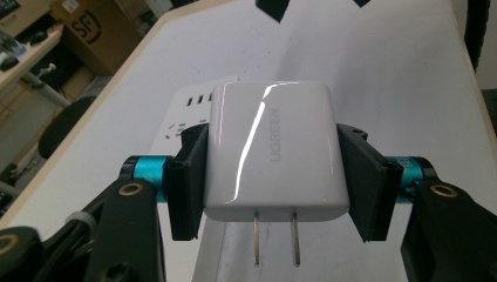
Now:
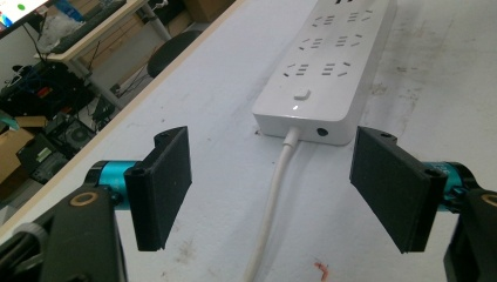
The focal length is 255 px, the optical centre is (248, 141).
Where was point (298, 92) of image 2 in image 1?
hidden
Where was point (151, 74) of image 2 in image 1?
[43, 155]
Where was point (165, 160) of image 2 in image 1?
on the gripper
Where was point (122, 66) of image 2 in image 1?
[11, 145]
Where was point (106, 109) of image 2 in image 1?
[1, 198]
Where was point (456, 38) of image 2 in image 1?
hidden
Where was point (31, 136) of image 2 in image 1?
out of view
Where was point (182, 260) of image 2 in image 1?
out of view
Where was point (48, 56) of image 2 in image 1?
out of view
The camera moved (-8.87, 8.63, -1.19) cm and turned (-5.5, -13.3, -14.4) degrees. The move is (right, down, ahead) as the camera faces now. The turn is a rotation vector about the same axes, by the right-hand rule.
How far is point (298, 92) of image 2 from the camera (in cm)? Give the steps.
Same point in image 1: hidden, so can't triangulate
Depth by eye: about 22.1 cm
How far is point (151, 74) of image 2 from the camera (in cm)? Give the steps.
Same point in image 1: (43, 155)
Lens distortion: small
With the camera's turn undone = (43, 155) rotated by (5.5, 13.3, 14.4) degrees = (130, 92)
Parallax in x = 130 - 151 = -21 px
Pixels from centre = 130 - 248 = -118 px
Depth = (focal length * move right - pixels from centre * move ahead) / parallax = (255 * (-8.87) - (-118) * (-1.19)) / (-21) = (-2261.85 - 140.42) / (-21) = -2402.27 / (-21) = 114.4 cm
